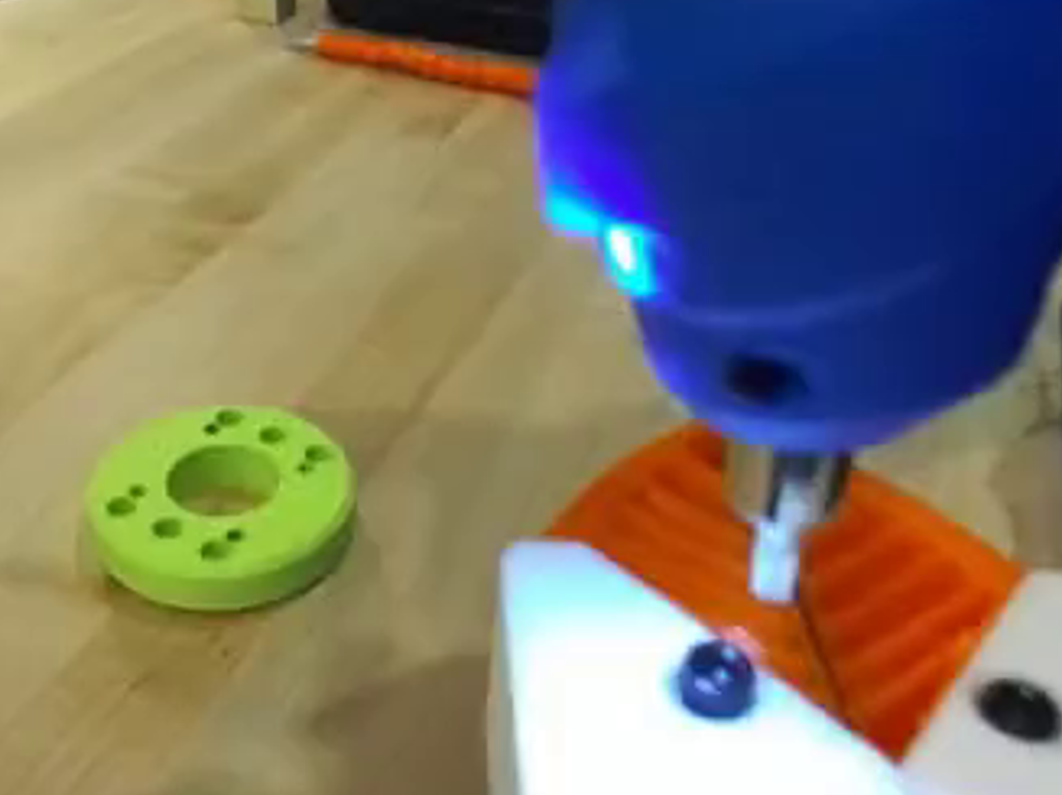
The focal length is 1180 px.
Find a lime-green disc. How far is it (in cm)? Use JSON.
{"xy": [219, 494], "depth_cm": 41.4}
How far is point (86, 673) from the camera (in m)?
0.35
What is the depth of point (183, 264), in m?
0.55
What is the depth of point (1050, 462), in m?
0.47
